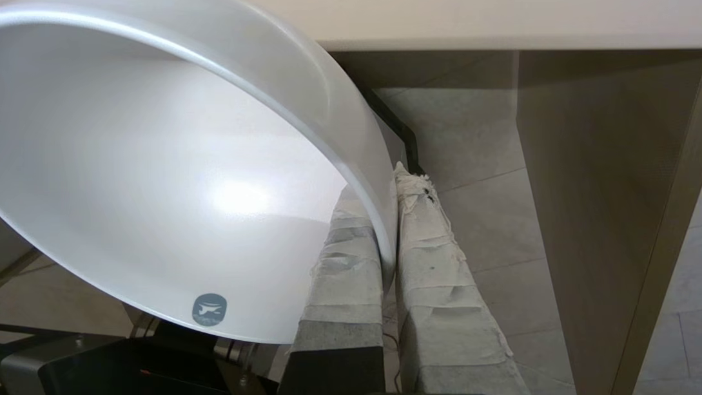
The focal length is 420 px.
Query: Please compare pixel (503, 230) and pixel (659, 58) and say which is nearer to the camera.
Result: Pixel (659, 58)
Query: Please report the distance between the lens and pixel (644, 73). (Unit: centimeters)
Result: Approx. 27.9 cm
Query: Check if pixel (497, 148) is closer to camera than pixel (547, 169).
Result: Nope
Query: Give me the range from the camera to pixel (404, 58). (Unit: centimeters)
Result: Approx. 112.8 cm
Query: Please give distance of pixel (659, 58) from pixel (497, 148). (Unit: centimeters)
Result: Approx. 96.7 cm
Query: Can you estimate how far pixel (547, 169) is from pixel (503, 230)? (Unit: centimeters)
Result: Approx. 72.9 cm
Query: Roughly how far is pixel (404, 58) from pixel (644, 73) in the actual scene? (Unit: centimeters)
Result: Approx. 89.8 cm
